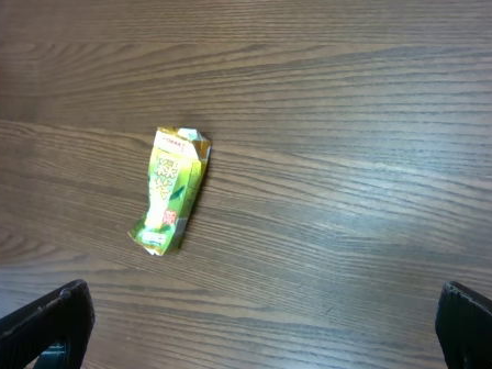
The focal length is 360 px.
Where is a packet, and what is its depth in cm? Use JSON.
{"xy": [181, 145], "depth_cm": 38.6}
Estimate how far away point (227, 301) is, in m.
0.39
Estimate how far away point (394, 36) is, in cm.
35.8
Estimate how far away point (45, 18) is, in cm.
54.0
